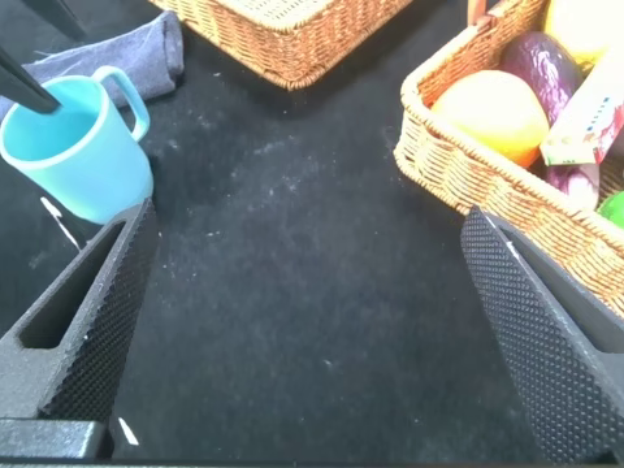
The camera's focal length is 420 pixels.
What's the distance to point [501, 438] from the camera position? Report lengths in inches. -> 9.6 in.
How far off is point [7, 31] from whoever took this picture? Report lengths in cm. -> 48.8 cm.
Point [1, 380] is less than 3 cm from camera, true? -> No.
